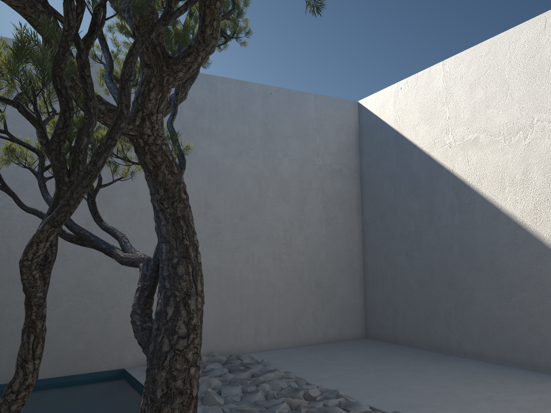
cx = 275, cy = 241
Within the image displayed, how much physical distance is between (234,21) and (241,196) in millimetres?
2478

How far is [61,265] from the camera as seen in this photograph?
394cm

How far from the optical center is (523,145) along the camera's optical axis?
12.5 ft

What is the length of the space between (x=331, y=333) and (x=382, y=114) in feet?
8.08

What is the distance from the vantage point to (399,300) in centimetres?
499

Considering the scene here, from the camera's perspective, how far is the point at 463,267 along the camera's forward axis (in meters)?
4.30

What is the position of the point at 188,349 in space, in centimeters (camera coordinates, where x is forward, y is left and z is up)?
(134, 25, -30)

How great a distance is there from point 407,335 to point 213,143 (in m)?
2.76

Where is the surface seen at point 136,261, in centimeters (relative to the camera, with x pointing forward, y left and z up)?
(158, 46, -7)

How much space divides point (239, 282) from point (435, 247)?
6.35 feet

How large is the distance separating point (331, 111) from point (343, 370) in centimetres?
295

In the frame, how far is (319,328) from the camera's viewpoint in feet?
17.0

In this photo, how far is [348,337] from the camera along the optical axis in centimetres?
535

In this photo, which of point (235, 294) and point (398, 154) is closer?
point (235, 294)

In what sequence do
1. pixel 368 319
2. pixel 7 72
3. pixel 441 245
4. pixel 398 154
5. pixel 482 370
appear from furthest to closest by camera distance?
pixel 368 319
pixel 398 154
pixel 441 245
pixel 482 370
pixel 7 72

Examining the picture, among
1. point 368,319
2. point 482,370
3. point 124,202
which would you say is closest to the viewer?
point 482,370

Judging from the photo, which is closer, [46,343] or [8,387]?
[8,387]

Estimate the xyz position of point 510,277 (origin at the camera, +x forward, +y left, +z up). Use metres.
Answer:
(3.90, -1.92, -0.30)

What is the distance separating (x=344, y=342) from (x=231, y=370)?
5.36 feet

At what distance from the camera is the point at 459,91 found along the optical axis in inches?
171

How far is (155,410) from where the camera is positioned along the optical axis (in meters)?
1.29

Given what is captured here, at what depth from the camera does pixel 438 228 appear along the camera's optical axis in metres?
4.55

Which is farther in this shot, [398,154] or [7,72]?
[398,154]
